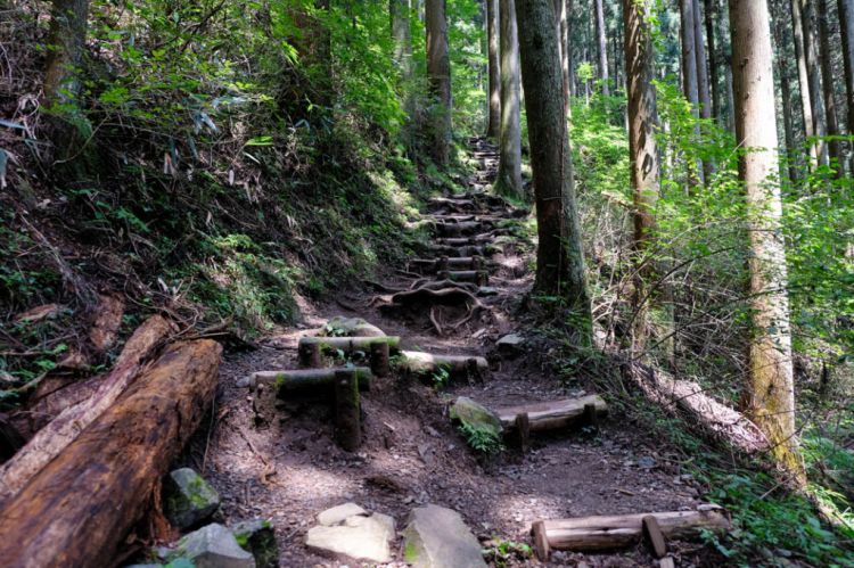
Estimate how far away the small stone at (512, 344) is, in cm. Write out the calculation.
Edge pixels: (495, 342), (524, 343)
Real span ≈ 32.3 cm
Span in pixels = √((524 - 495)² + (343 - 342)²) = 29 px
Focal length ≈ 500 px
Depth = focal length × real span / span in pixels = 500 × 32.3 / 29 = 556.9 cm
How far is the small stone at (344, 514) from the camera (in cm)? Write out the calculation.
Edge pixels: (317, 523), (360, 506)
Real span ≈ 25.7 cm
Span in pixels = √((360 - 317)² + (523 - 506)²) = 46 px
Depth = focal length × real span / span in pixels = 500 × 25.7 / 46 = 279.3 cm
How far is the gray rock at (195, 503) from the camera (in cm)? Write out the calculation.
Edge pixels: (185, 467), (185, 529)
Real span ≈ 30.7 cm
Span in pixels = 529 - 467 = 62 px
Depth = focal length × real span / span in pixels = 500 × 30.7 / 62 = 247.6 cm
